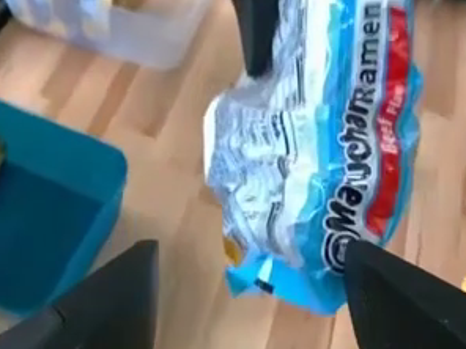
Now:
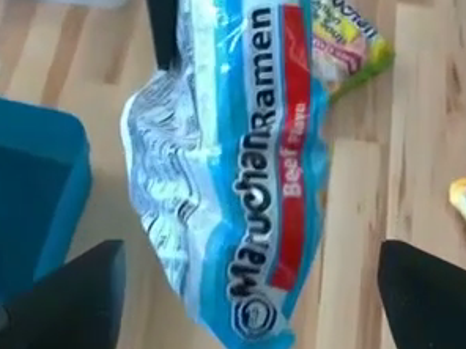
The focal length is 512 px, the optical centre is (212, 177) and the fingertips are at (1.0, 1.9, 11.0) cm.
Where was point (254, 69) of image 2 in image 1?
[361, 51]
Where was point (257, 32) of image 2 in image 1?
[368, 21]
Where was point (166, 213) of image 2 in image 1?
[263, 167]
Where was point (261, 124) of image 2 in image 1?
[362, 97]
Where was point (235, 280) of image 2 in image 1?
[332, 214]
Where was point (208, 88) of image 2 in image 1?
[317, 65]
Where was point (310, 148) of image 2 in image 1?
[405, 121]
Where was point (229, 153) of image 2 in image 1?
[336, 111]
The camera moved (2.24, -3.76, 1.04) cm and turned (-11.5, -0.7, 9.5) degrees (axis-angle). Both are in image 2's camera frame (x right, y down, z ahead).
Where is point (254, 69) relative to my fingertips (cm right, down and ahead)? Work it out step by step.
In image 1: (361, 51)
Lens distortion: small
Corrected for the turn = (361, 51) rotated by (11.5, 0.7, -9.5) degrees = (346, -92)
Parallax in y = -92 - 69 = -161 px
Pixels from centre = -92 - 177 = -269 px
Depth = (focal length * move down - pixels from centre * move ahead) / parallax = (512 * (-3.76) - (-269) * 1.04) / (-161) = (-1925.12 - (-279.76)) / (-161) = -1645.36 / (-161) = 10.2 cm
Right of the camera = (x - centre x) * depth / focal length = (254 - 212) * 10.2 / 512 = 0.8 cm
Down from the camera = (y - centre y) * depth / focal length = (69 - 177) * 10.2 / 512 = -2.2 cm
From the fingertips = (right, down, depth) - fingertips = (0.8, -2.2, 10.2) - (1.0, 1.9, 11.0) = (-0.2, -4.1, -0.8) cm
Would the fingertips close on that exact spot? no
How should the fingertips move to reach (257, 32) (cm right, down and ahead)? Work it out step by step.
In image 1: (368, 21)
Lens distortion: small
Corrected for the turn = (368, 21) rotated by (11.5, 0.7, -9.5) degrees = (350, -128)
Parallax in y = -128 - 32 = -160 px
Pixels from centre = -128 - 177 = -305 px
Depth = (focal length * move down - pixels from centre * move ahead) / parallax = (512 * (-3.76) - (-305) * 1.04) / (-160) = (-1925.12 - (-317.2)) / (-160) = -1607.92 / (-160) = 10.0 cm
Right of the camera = (x - centre x) * depth / focal length = (257 - 212) * 10.0 / 512 = 0.9 cm
Down from the camera = (y - centre y) * depth / focal length = (32 - 177) * 10.0 / 512 = -2.8 cm
From the fingertips = (right, down, depth) - fingertips = (0.9, -2.8, 10.0) - (1.0, 1.9, 11.0) = (-0.1, -4.7, -1.0) cm
Would the fingertips close on that exact spot? no
